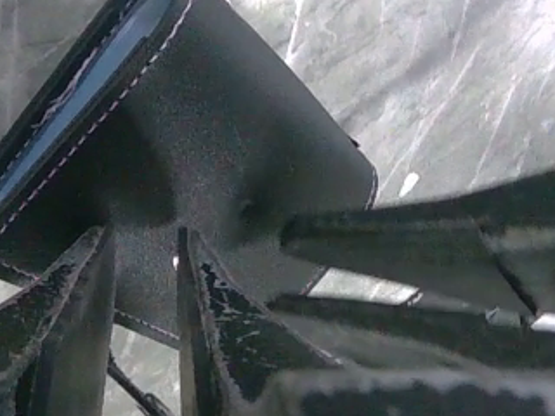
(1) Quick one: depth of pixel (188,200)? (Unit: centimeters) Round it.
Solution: 15 cm.
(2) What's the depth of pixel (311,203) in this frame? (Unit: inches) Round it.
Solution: 7 in.
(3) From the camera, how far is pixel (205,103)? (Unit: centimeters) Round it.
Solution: 14 cm.
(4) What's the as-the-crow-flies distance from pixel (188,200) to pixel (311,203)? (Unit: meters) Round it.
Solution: 0.04 m.
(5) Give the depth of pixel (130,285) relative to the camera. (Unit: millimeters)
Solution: 159 mm.
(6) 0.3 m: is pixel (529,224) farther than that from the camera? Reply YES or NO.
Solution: NO.
